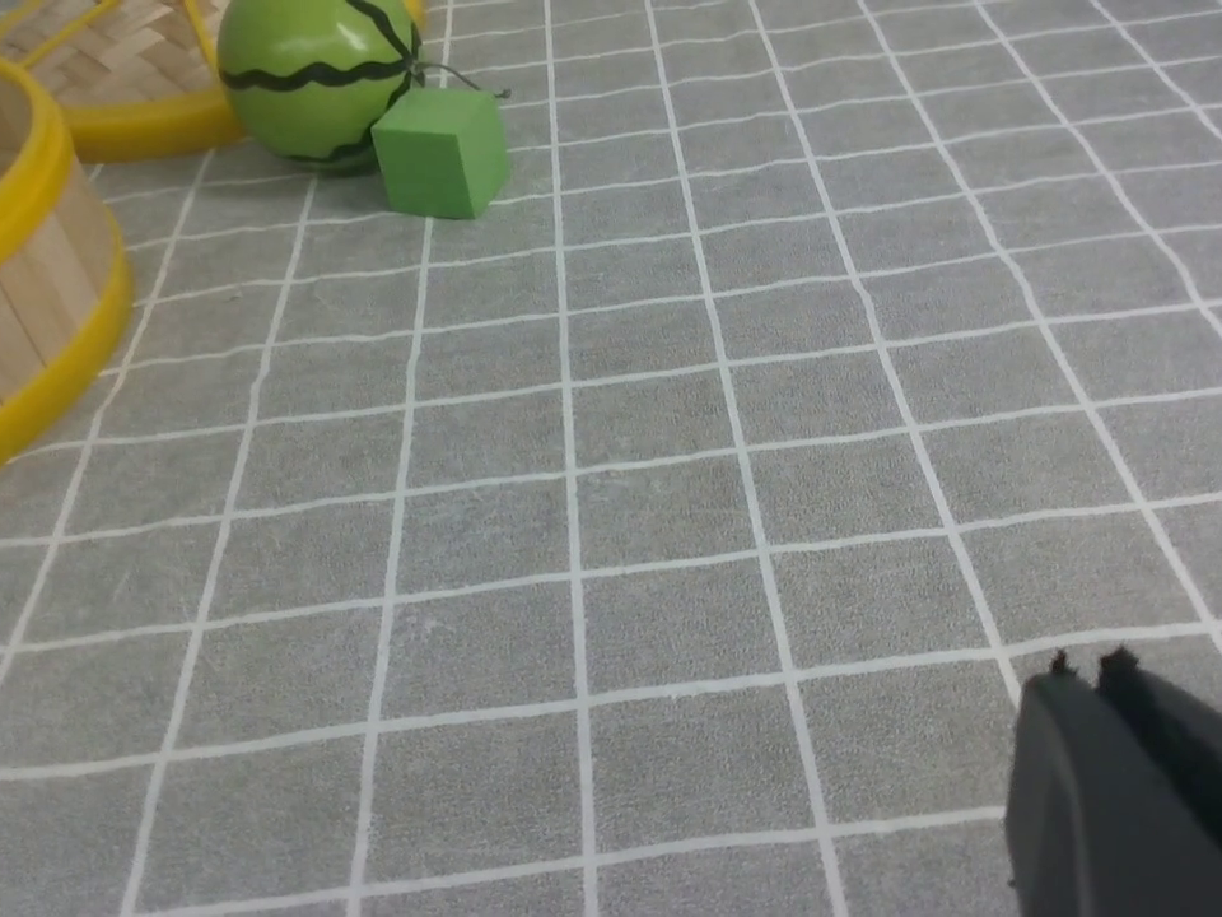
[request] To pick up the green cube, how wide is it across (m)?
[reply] 0.049
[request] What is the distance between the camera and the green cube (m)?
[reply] 0.407
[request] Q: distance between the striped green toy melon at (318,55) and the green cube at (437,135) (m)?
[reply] 0.053
